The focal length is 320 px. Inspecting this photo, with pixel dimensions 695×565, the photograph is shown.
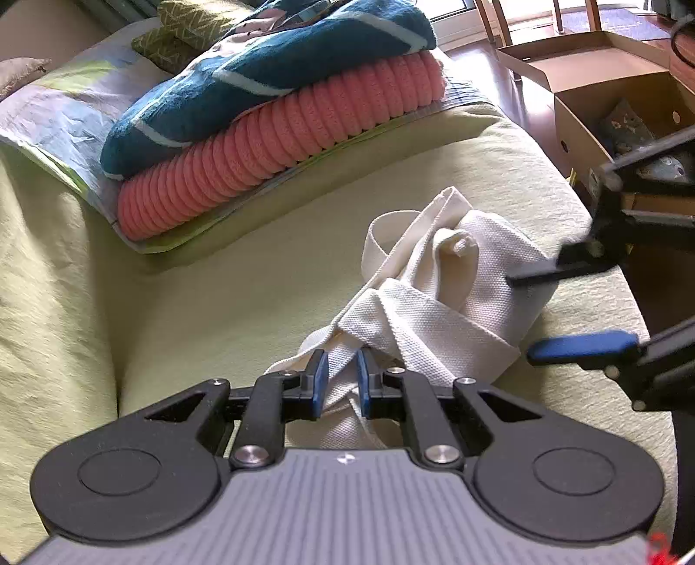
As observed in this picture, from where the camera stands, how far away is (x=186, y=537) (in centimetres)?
3.8

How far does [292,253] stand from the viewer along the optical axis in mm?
322

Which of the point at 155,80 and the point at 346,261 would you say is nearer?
the point at 346,261

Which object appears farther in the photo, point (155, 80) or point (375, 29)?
point (155, 80)

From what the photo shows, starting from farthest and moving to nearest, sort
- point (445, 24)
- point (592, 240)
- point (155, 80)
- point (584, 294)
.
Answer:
point (445, 24)
point (155, 80)
point (584, 294)
point (592, 240)

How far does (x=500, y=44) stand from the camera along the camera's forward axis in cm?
89.9

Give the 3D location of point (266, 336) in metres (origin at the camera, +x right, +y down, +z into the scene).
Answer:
(-0.071, 0.042, 0.277)

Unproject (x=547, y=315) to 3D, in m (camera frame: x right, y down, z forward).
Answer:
(0.119, 0.017, 0.171)

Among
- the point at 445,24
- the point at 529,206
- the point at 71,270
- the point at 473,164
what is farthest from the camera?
the point at 445,24

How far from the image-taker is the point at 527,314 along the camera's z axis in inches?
5.82

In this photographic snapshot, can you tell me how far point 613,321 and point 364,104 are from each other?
0.307 m

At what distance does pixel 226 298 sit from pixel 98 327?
21.9 cm

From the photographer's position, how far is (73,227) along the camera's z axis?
33.8 centimetres

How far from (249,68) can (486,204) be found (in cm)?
28.4

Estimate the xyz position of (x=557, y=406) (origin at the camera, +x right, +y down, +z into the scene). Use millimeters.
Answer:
(112, 64, 143)

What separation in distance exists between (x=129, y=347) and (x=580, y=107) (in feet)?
2.613

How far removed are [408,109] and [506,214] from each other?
181 mm

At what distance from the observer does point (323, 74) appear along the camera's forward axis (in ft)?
0.969

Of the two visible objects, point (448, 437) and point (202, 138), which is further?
point (202, 138)

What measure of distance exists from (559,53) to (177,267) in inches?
32.29

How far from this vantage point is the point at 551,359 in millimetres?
130

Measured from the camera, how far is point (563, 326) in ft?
0.534

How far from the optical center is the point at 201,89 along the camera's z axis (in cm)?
31.7
